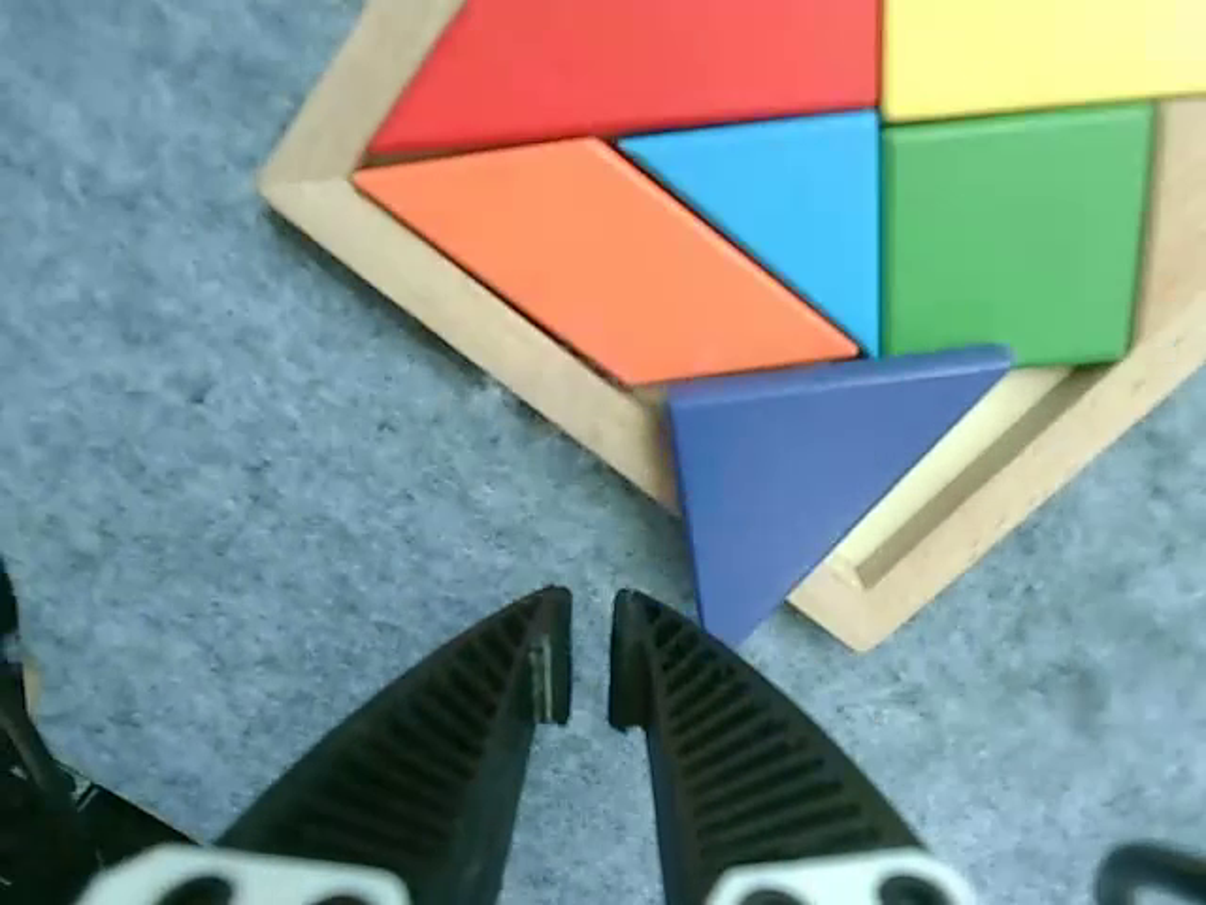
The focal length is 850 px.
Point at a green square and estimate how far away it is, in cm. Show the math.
Position in the image: (1010, 212)
Endpoints: (886, 234), (1142, 234)
Size in the image = 1142 - 886 = 256 px
Real size ~ 3.5 cm
Distance = focal length * real size / size in the image = 850 * 3.5 / 256 = 11.6 cm
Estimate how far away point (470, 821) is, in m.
0.083
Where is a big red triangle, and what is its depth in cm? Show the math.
Position in the image: (521, 70)
Endpoints: (412, 79), (876, 38)
Size in the image = sqrt((876 - 412)**2 + (79 - 38)**2) = 466 px
Real size ~ 6.0 cm
Distance = focal length * real size / size in the image = 850 * 6.0 / 466 = 10.9 cm
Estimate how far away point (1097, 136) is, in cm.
11.2
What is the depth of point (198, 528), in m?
0.148
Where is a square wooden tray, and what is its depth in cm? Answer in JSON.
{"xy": [1048, 419], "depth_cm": 13.0}
